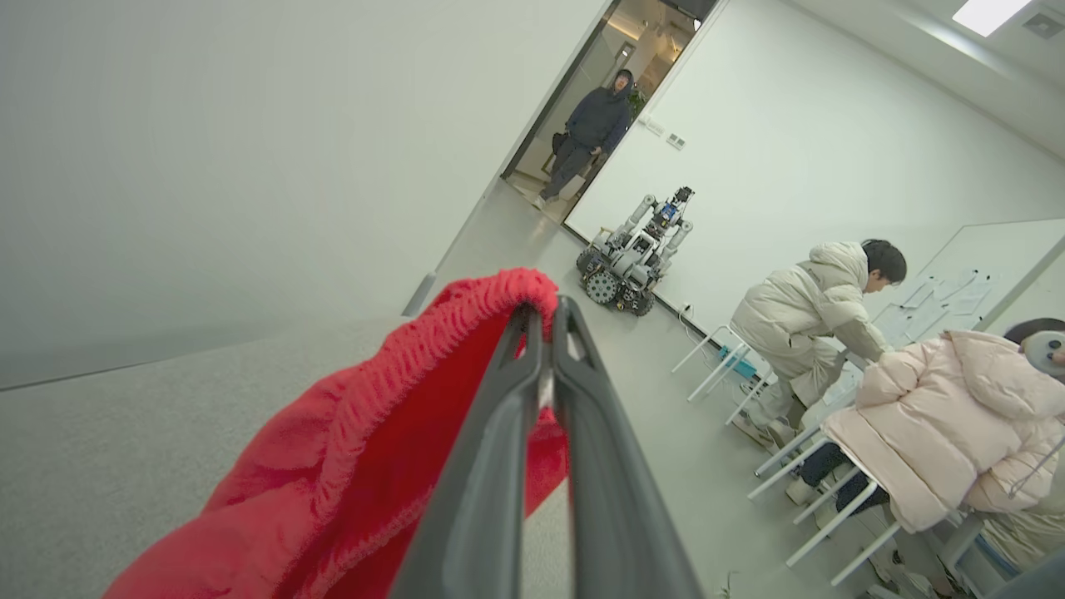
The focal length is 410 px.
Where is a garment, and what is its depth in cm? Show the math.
Location: (800, 306)
Edge pixels: (764, 358), (865, 287)
Apparent size = sqrt((865 - 764)^2 + (358 - 287)^2) = 123 px
Real size ≈ 55.1 cm
Distance = focal length * real size / apparent size = 410 * 55.1 / 123 = 183.7 cm
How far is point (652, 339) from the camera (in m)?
2.90
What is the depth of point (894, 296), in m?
2.78
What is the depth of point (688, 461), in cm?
180.8
